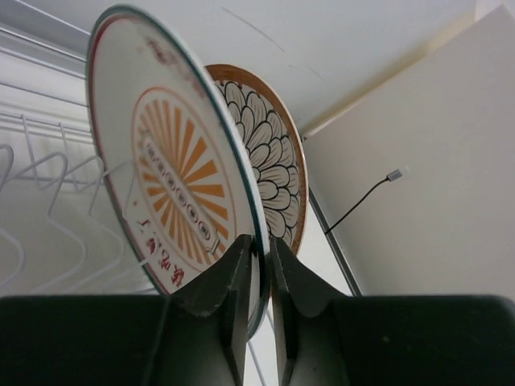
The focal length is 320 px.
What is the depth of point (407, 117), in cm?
81.3
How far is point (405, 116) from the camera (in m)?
0.816
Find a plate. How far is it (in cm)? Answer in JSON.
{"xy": [265, 125], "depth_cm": 24.4}
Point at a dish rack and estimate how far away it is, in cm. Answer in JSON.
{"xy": [65, 244], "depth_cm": 26.8}
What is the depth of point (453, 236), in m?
0.753
